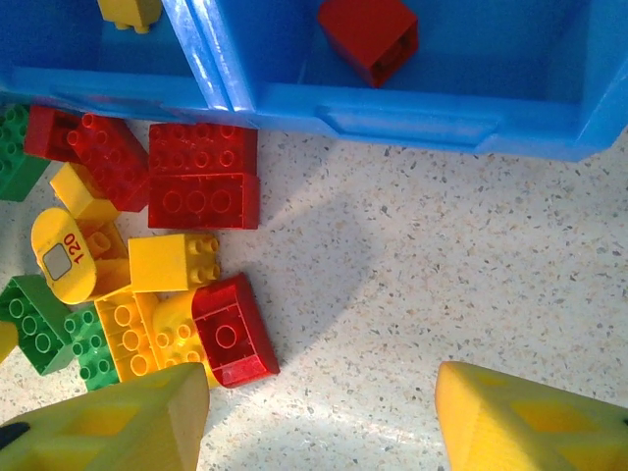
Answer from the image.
If the yellow brick @ (175,262) is nudged a bit to the right in the camera view, does the horizontal gap between it and the green sloped brick @ (29,304) shrink?
No
If the yellow brick @ (175,262) is dragged toward the green sloped brick @ (29,304), which side of the yellow brick @ (175,262) trails, left or right?
Right
